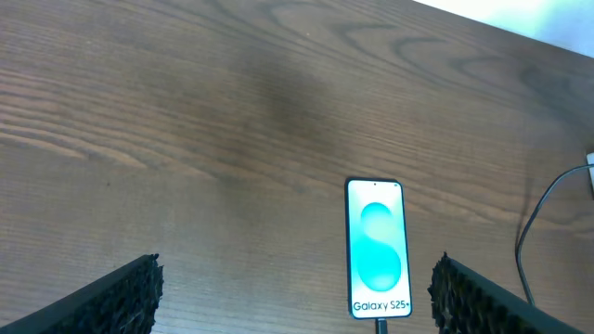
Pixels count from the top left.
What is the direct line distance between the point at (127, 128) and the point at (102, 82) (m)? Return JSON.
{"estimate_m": 0.063}
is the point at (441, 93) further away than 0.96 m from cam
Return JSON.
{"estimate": false}
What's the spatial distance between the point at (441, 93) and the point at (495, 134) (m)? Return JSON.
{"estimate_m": 0.107}
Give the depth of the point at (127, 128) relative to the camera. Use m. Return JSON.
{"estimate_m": 0.330}
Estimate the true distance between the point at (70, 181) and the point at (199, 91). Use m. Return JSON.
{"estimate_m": 0.165}
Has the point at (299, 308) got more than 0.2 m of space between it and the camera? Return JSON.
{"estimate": true}
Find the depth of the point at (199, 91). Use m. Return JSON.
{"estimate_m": 0.362}
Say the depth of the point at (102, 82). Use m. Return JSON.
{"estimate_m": 0.336}
